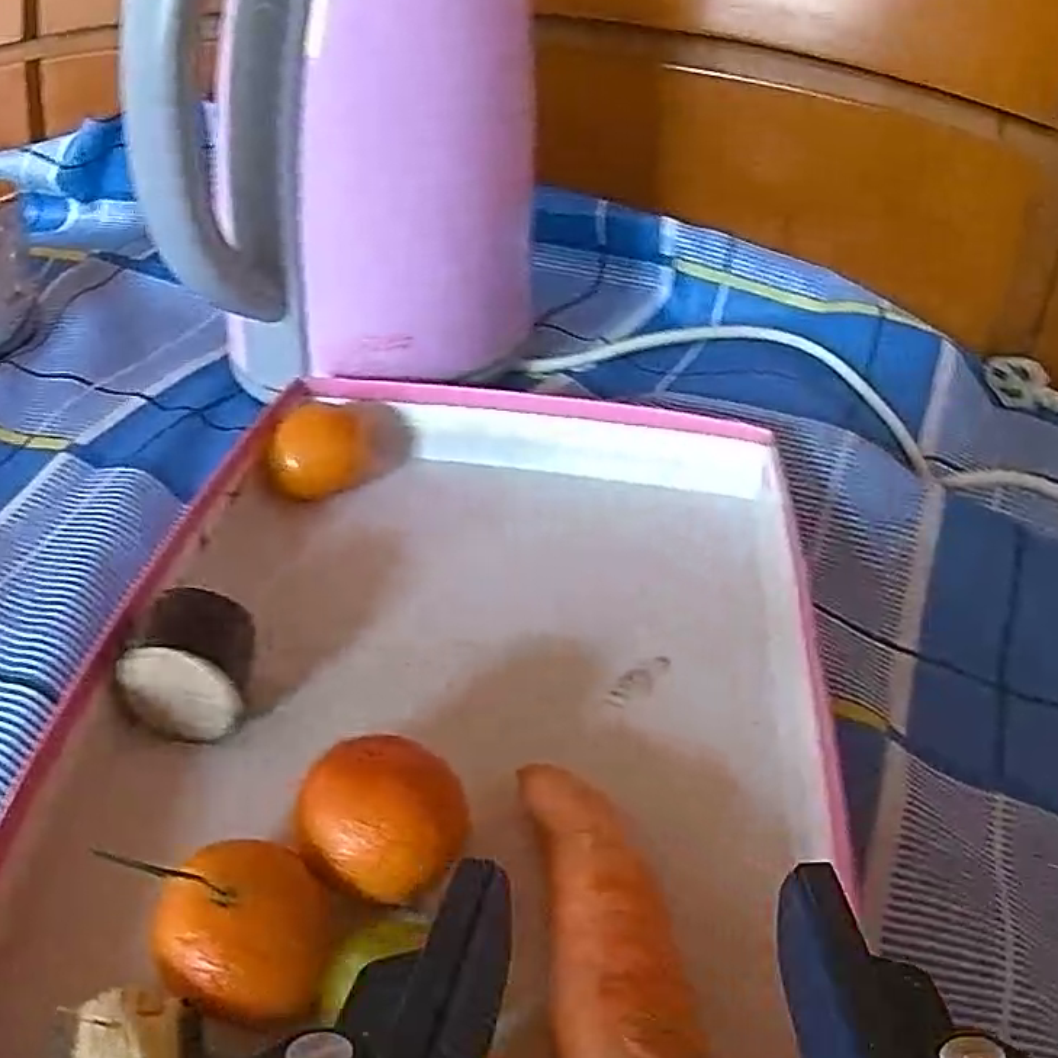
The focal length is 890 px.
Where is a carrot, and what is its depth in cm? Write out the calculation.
Location: (611, 945)
Edge pixels: (550, 995), (685, 971)
Span in pixels = √((685 − 550)² + (995 − 971)²) = 137 px
Actual span ≈ 2.7 cm
Depth = focal length × actual span / span in pixels = 890 × 2.7 / 137 = 17.5 cm
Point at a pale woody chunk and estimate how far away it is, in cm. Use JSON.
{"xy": [124, 1047], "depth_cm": 12.9}
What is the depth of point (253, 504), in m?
0.278
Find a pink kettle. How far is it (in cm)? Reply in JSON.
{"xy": [372, 119], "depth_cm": 26.7}
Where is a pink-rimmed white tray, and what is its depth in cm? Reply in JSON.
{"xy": [785, 576], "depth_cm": 26.6}
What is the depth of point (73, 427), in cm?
32.6
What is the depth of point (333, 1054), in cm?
7.4
